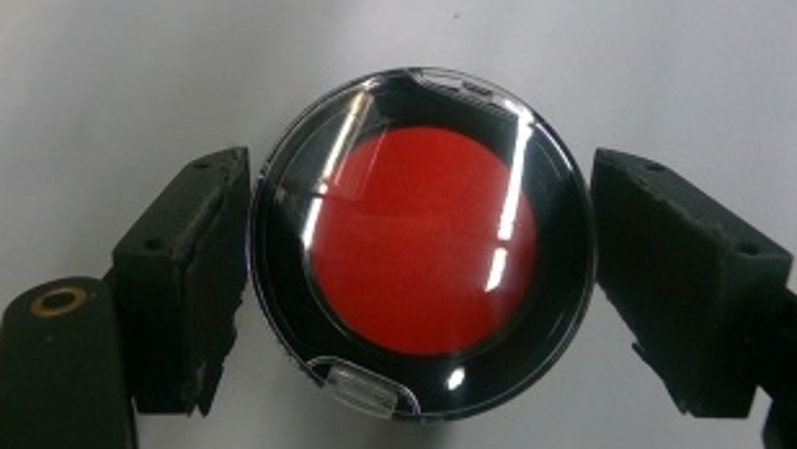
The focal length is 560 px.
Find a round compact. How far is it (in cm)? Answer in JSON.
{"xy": [421, 243], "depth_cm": 8.5}
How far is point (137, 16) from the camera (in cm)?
15.5
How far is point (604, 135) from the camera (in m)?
0.152
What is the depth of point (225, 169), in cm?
8.9
